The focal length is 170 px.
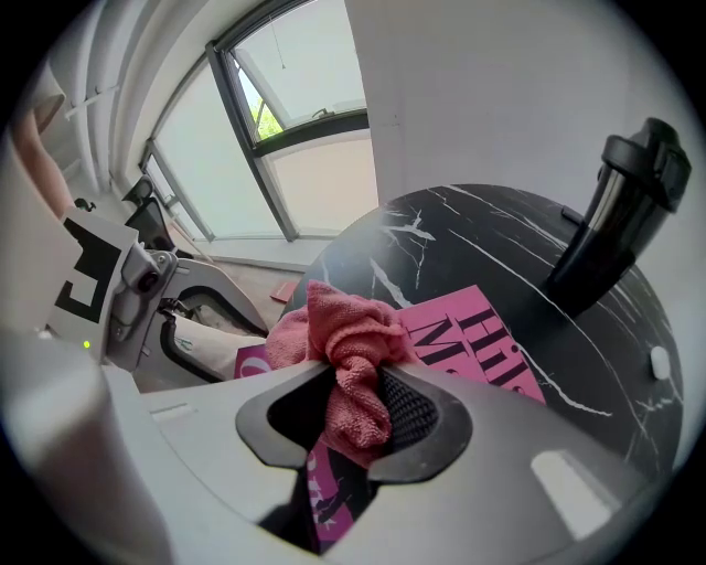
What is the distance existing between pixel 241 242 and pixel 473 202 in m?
2.485

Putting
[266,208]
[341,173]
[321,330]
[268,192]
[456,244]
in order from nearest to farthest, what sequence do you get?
[321,330] < [456,244] < [341,173] < [268,192] < [266,208]

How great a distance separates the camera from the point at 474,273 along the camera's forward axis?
0.186 meters

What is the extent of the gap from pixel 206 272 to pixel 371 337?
159 millimetres

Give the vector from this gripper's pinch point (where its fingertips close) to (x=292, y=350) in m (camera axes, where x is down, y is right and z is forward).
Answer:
(0.003, -0.042, 0.014)

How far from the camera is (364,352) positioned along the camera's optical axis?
0.291ft

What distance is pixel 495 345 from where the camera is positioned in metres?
0.103

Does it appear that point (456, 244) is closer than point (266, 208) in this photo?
Yes

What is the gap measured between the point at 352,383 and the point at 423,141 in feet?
2.347

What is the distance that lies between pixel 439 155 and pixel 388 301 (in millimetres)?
628

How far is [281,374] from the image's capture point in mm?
73

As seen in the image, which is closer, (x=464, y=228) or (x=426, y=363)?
(x=426, y=363)

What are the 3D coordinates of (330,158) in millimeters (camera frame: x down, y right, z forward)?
(-769, -157, 921)

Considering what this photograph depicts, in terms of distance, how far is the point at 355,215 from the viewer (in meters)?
1.227

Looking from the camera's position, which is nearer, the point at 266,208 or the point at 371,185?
the point at 371,185

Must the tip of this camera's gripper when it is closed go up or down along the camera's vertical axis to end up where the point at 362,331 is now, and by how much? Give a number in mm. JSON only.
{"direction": "up", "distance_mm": 22}

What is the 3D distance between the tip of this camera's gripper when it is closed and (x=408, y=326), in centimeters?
5.9

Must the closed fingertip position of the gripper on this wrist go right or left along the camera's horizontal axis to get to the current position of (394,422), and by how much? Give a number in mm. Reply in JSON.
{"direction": "right", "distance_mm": 29}

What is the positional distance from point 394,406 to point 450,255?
0.204 metres

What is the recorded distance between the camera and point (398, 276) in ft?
0.672

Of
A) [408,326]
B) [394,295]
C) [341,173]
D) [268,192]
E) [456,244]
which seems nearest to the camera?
[408,326]

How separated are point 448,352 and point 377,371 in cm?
6.1

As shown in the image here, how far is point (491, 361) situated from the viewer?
0.097m

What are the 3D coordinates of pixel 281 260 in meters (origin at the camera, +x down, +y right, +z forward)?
(-0.168, -0.683, 1.477)

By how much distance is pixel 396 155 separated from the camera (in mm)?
541

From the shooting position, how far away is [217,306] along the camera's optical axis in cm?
13.8

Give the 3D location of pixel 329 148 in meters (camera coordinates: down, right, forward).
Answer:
(-0.807, -0.159, 0.870)
